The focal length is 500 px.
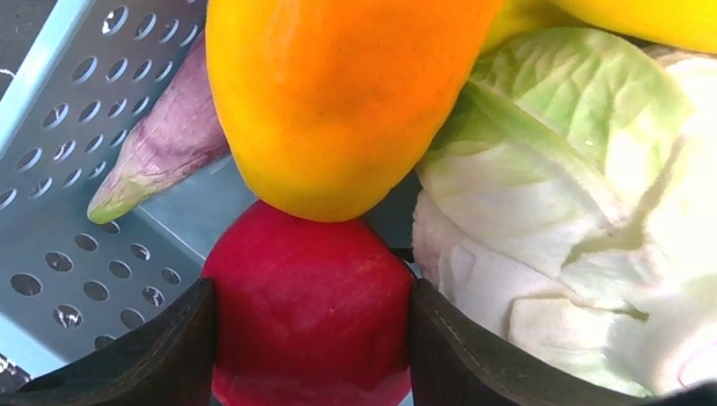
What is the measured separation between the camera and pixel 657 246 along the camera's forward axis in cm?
11.5

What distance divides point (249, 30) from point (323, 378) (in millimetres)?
84

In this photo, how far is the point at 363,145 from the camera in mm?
110

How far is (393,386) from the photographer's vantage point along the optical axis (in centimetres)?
13.5

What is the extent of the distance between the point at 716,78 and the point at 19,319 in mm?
181

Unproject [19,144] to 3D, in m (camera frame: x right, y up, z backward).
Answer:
(-0.085, 0.015, -0.119)

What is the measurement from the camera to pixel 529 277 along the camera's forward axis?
0.12 meters

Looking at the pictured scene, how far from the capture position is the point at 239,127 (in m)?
0.11

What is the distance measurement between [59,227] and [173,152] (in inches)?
1.81

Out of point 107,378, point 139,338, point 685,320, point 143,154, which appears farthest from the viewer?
point 143,154

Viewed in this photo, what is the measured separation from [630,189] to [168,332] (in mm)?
105

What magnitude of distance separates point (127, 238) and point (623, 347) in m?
0.17

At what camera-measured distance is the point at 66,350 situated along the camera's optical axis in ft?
0.43

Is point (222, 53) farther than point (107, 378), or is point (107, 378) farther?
point (222, 53)

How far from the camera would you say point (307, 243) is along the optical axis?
0.425 ft

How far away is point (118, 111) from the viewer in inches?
5.93

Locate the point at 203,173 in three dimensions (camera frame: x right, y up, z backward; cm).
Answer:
(-6.2, 1.2, -19.8)

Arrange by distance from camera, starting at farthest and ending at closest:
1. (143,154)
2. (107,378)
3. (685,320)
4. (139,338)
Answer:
(143,154), (685,320), (139,338), (107,378)

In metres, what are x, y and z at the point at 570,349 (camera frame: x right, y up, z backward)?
(0.052, -0.036, -0.125)

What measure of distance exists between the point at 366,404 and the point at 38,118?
0.363ft

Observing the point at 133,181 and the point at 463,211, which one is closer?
the point at 463,211

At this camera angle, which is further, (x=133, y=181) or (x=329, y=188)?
(x=133, y=181)

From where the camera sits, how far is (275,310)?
0.406 ft
